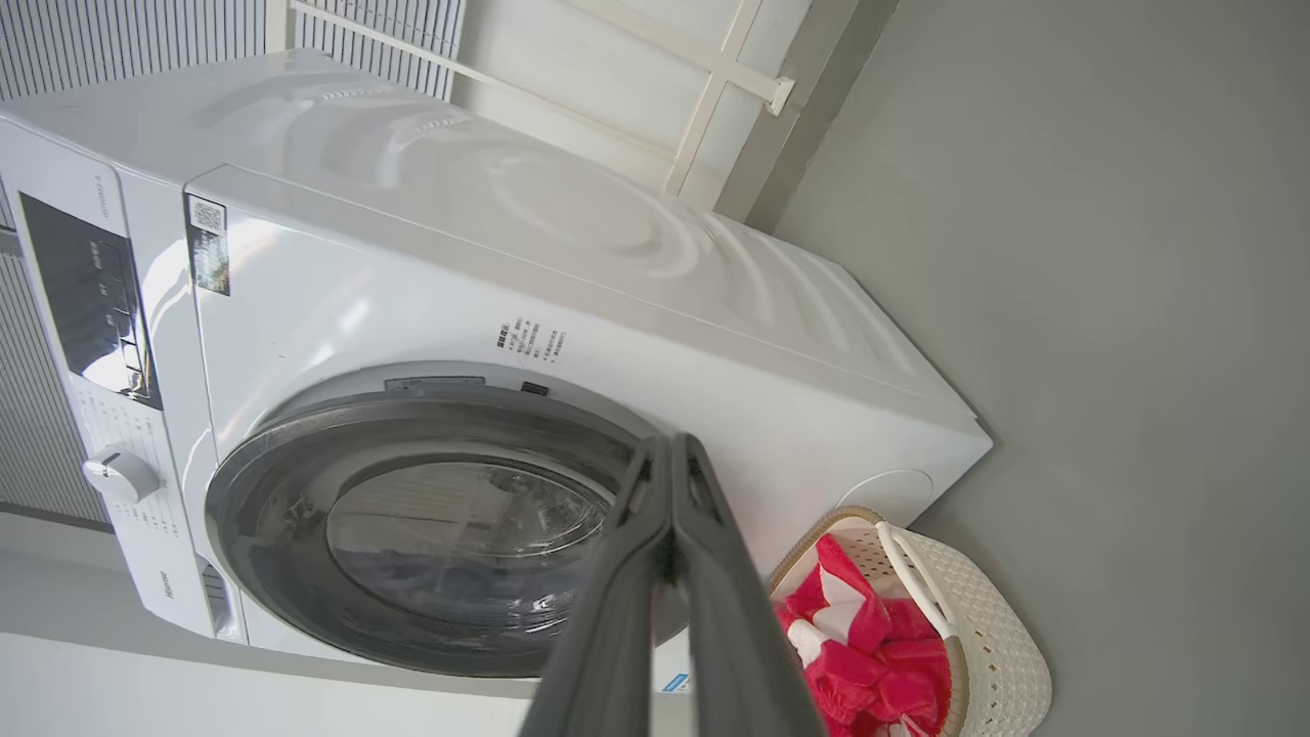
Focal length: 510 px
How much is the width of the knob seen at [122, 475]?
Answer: approx. 0.053 meters
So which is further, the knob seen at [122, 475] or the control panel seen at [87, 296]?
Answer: the knob
